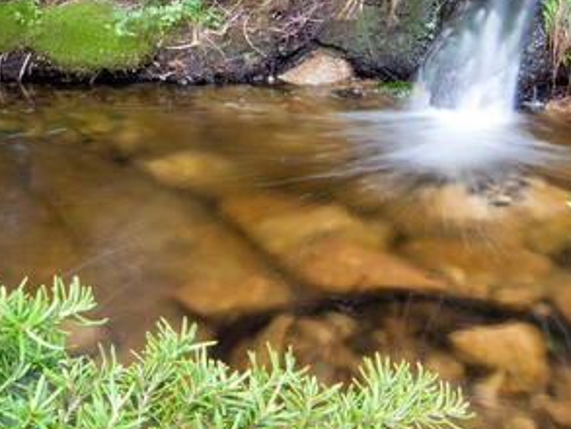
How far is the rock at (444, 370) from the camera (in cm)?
263.8
